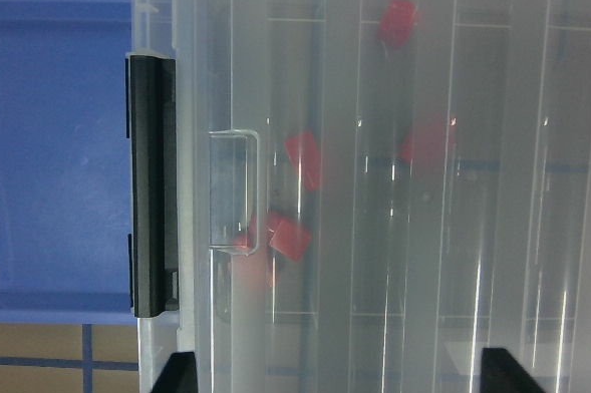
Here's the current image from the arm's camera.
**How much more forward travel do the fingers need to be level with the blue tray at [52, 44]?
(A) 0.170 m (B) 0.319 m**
B

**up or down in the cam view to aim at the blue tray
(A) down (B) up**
B

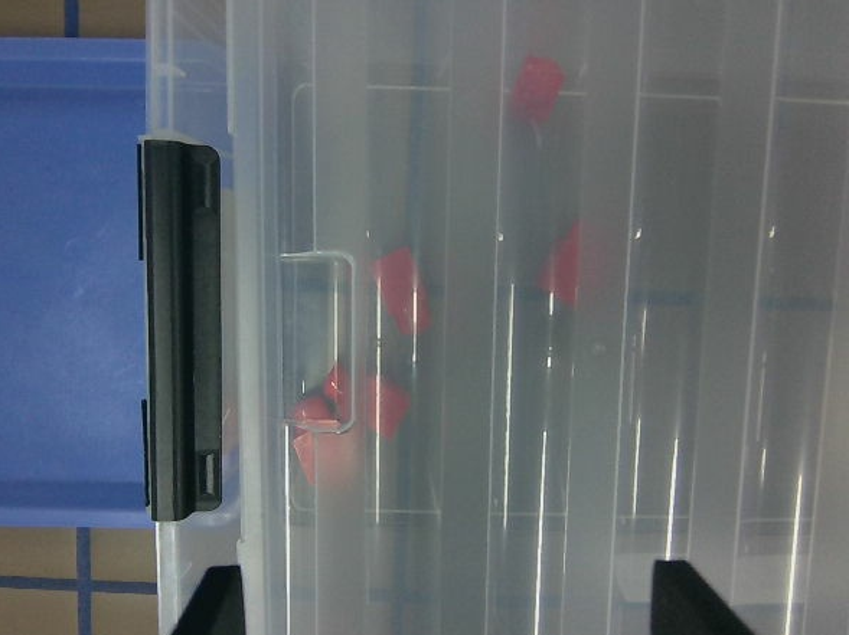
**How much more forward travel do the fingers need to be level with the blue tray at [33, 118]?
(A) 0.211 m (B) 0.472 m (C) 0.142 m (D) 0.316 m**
D

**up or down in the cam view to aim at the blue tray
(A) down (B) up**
B

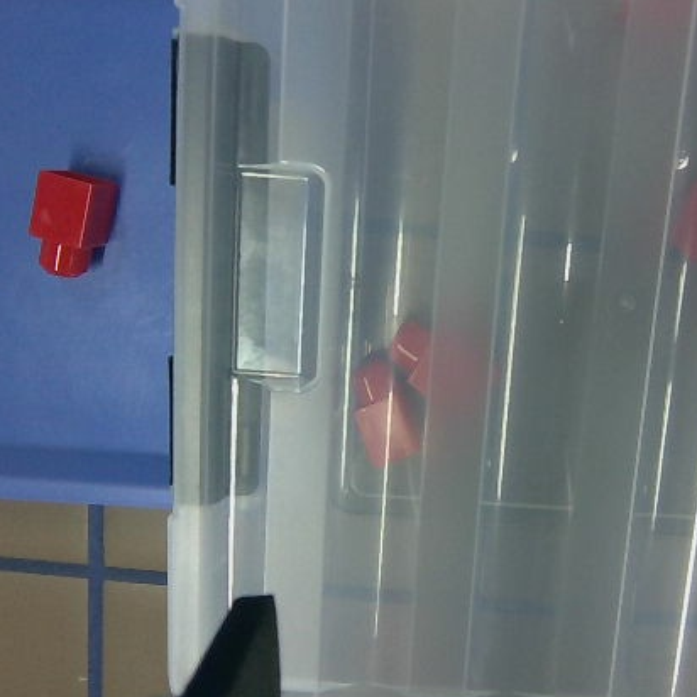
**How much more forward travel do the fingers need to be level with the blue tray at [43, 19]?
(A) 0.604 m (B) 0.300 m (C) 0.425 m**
B

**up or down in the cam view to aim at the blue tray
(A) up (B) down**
A

